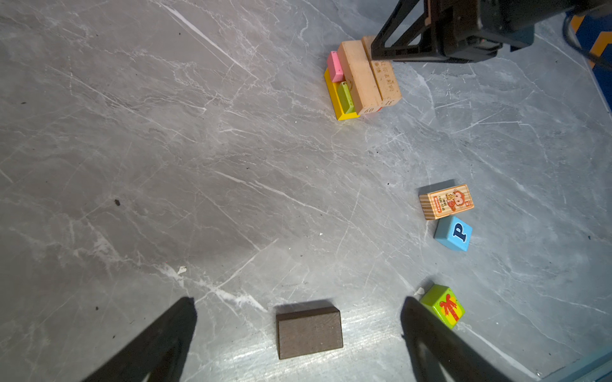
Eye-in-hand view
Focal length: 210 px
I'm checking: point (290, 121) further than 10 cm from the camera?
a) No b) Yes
b
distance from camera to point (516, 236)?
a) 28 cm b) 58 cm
a
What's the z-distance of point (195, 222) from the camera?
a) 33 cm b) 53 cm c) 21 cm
c
